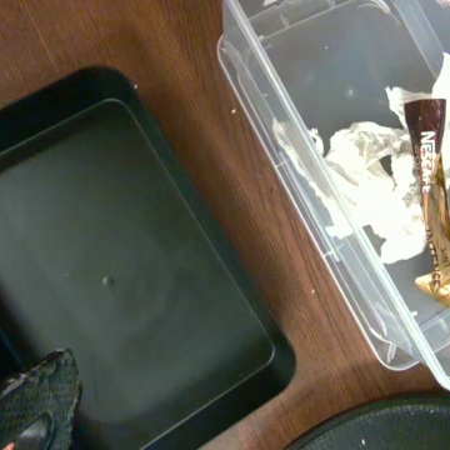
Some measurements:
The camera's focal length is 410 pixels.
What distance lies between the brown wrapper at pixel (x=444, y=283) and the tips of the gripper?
27.9 centimetres
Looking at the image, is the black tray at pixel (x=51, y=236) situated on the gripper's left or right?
left
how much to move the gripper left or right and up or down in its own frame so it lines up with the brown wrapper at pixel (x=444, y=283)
right by 13.7 centimetres, down by 11.9 centimetres
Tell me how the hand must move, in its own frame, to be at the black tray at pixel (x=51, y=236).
left by 17.4 centimetres, down by 7.1 centimetres, forward by 20.3 centimetres
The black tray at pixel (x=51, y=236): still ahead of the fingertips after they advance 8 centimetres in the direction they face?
yes
